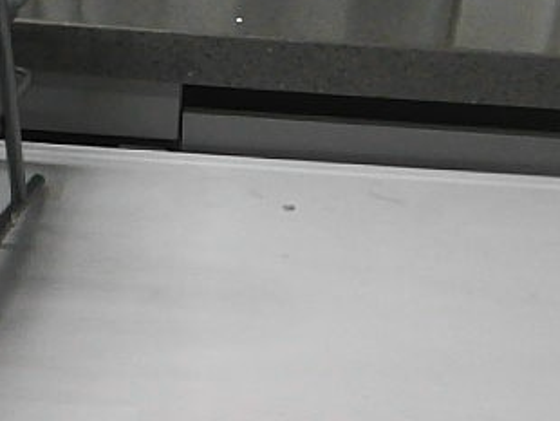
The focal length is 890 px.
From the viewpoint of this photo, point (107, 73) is 65.8 cm away.
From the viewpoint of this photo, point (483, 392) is 44.5 cm away.
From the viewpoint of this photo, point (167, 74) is 66.0 cm away.
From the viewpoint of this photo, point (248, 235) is 57.4 cm away.
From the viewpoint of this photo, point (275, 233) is 58.0 cm away.
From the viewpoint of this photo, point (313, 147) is 69.9 cm away.
